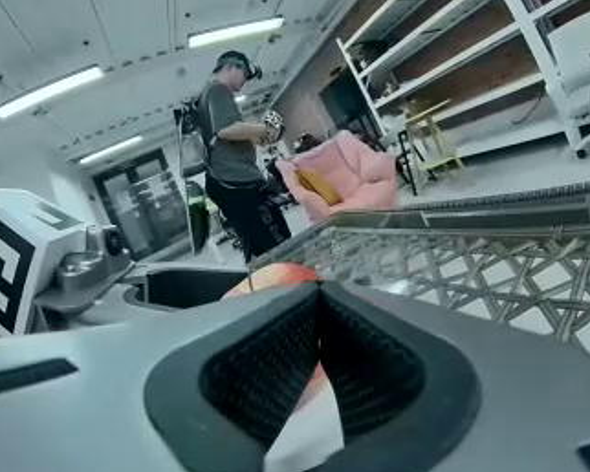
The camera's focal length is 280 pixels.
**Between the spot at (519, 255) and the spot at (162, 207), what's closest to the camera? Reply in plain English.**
Going with the spot at (519, 255).

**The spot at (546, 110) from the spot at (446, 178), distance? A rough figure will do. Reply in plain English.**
About 120 cm, straight-line.

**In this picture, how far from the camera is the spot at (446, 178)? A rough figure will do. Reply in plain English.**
I'd estimate 249 cm.

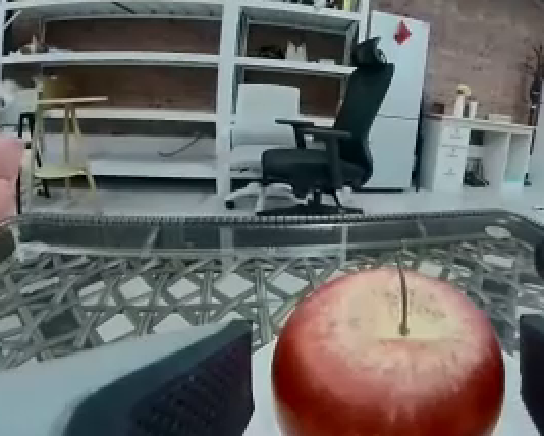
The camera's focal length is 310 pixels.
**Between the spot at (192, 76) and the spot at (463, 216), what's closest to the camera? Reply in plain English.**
Going with the spot at (463, 216).

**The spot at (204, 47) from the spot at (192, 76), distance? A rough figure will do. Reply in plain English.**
About 28 cm, straight-line.

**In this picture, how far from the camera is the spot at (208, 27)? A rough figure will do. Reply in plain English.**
I'd estimate 260 cm.

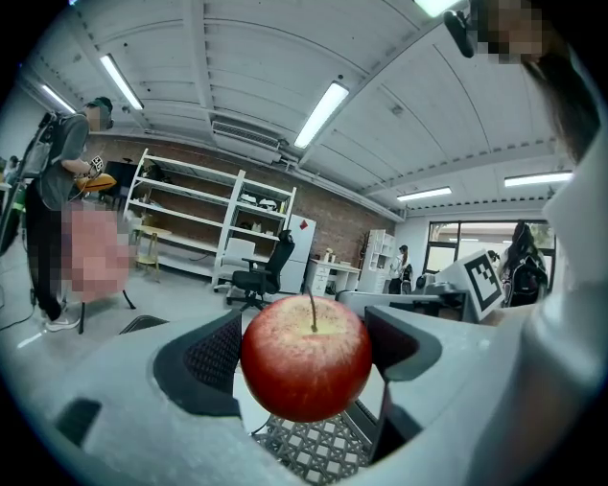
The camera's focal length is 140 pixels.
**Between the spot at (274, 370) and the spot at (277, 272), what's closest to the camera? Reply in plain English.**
Going with the spot at (274, 370).

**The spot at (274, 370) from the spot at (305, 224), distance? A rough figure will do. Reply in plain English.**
About 271 cm, straight-line.

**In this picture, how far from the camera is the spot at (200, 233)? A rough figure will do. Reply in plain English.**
I'd estimate 259 cm.

